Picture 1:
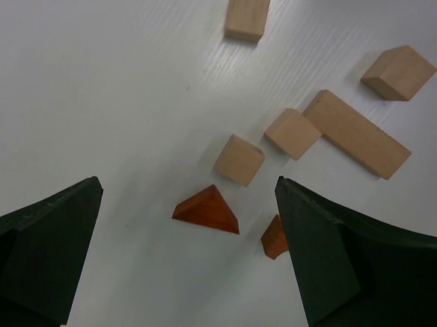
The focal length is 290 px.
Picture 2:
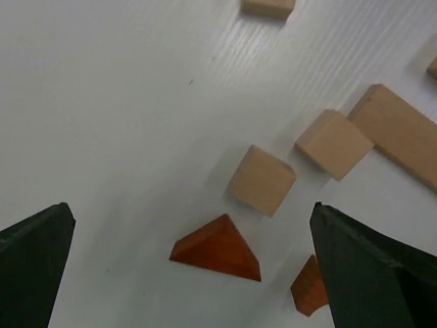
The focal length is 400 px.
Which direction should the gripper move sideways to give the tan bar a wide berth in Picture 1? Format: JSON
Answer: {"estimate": "left"}
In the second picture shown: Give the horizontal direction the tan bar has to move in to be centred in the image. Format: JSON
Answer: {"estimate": "left"}
